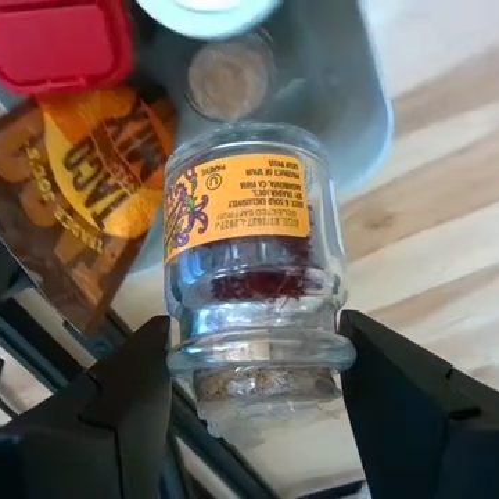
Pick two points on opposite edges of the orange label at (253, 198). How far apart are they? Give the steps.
True span: about 3.1 cm
Opposite edges: (164, 215), (303, 190)
Span in the image = sqrt((303 - 164)^2 + (215 - 190)^2) = 141 px
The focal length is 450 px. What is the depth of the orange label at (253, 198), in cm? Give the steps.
Depth = focal length * true span / span in the image = 450 * 3.1 / 141 = 9.9 cm
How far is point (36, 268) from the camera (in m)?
0.152
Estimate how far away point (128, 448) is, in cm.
6.8
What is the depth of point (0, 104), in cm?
24.0
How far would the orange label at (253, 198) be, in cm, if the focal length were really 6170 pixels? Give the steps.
Depth = focal length * true span / span in the image = 6170 * 3.1 / 141 = 135.7 cm
